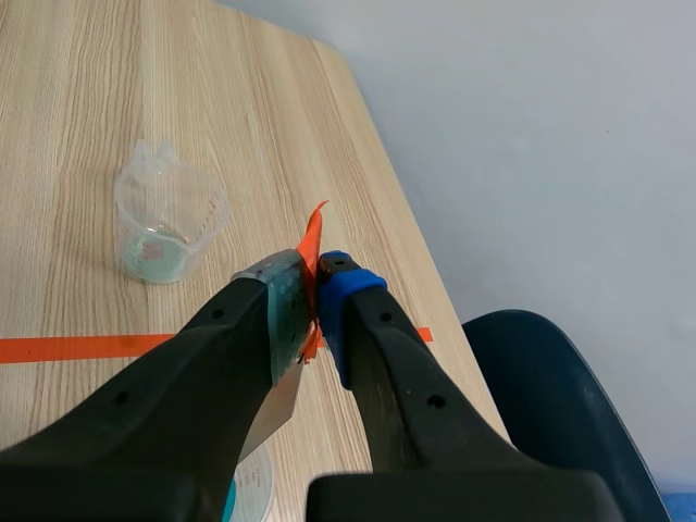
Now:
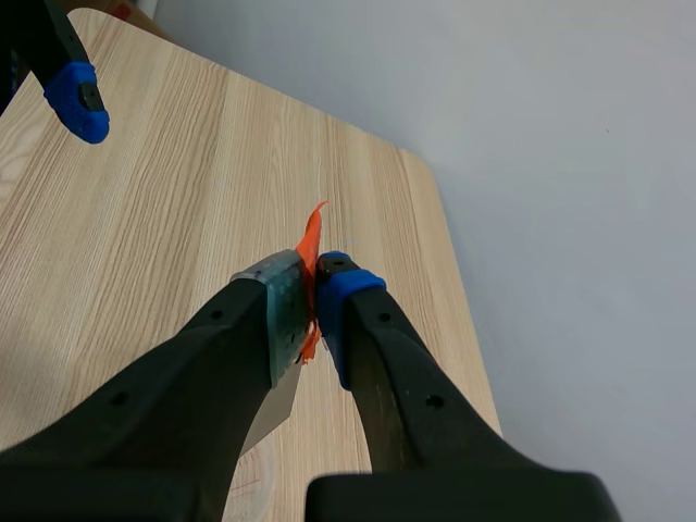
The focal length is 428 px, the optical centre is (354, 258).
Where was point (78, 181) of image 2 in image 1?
[23, 52]
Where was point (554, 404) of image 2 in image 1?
[484, 257]
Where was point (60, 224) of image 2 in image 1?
[17, 83]
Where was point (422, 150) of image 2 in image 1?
[332, 39]
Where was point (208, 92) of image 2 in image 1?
out of view
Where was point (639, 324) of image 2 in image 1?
[537, 165]
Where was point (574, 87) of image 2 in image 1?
out of view
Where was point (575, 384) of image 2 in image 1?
[498, 234]
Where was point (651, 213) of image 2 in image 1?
[528, 60]
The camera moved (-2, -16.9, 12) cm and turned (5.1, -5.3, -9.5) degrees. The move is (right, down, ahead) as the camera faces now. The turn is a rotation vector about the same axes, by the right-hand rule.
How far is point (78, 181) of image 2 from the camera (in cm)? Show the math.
Match in image 1: (23, 52)
Lens distortion: small
With the camera's turn undone = (23, 52) rotated by (-5.1, 5.3, 9.5) degrees = (124, 64)
Shift in y = 64 − 181 = -117 px
Pixels from centre = 64 − 258 = -194 px
Depth = (focal length × move down − pixels from centre × move ahead) / shift = (428 × (-16.9) − (-194) × 12) / (-117) = (-7233.2 − (-2328)) / (-117) = -4905.2 / (-117) = 41.9 cm
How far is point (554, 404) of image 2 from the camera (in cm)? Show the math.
Match in image 1: (484, 257)
Lens distortion: small
With the camera's turn undone = (484, 257) rotated by (-5.1, 5.3, 9.5) degrees = (524, 321)
Shift in y = 321 − 404 = -83 px
Pixels from centre = 321 − 258 = 63 px
Depth = (focal length × move down − pixels from centre × move ahead) / shift = (428 × (-16.9) − 63 × 12) / (-83) = (-7233.2 − 756) / (-83) = -7989.2 / (-83) = 96.3 cm
